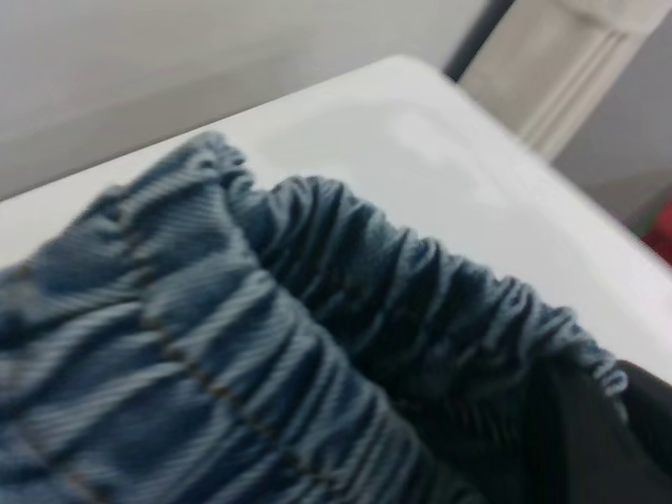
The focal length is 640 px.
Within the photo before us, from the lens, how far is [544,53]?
851mm

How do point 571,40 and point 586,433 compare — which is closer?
point 586,433

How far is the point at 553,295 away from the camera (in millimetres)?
397

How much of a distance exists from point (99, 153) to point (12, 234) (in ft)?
0.588

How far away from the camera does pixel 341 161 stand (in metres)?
0.397

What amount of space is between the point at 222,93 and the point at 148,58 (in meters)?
0.093

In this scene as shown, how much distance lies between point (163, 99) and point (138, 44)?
0.188 ft

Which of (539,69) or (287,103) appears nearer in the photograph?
(287,103)

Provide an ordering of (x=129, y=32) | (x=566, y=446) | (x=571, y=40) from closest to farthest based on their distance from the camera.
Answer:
(x=566, y=446), (x=129, y=32), (x=571, y=40)

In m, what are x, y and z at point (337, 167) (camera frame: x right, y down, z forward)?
(-0.004, -0.056, 0.392)

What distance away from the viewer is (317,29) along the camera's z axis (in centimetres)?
54.8

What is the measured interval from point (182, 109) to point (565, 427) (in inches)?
17.29

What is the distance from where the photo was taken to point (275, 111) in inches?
15.85

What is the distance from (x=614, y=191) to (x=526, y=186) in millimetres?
875

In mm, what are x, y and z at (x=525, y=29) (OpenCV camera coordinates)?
(236, -298, 840)

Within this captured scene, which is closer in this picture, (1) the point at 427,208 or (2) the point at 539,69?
(1) the point at 427,208

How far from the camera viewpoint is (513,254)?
1.332ft

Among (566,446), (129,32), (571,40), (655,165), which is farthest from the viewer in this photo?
(655,165)

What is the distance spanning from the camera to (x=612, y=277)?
1.415ft

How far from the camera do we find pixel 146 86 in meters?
0.438

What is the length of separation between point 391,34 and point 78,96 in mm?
359

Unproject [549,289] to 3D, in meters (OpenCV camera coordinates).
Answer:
(0.127, 0.018, 0.399)

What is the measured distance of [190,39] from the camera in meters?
0.440
